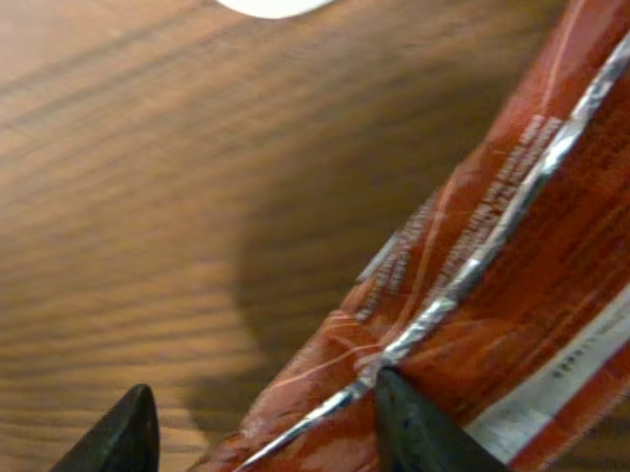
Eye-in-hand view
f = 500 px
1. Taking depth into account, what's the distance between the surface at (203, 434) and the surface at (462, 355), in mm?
I'd say 74 millimetres.
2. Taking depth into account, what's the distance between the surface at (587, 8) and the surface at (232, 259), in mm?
I'd say 88 millimetres.
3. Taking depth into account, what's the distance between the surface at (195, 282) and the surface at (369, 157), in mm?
I'd say 56 millimetres.
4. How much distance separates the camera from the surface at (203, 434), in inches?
The depth is 5.1 inches.
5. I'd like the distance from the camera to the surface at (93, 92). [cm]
Roughly 15.3 centimetres.
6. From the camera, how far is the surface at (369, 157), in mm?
Depth: 114 millimetres.
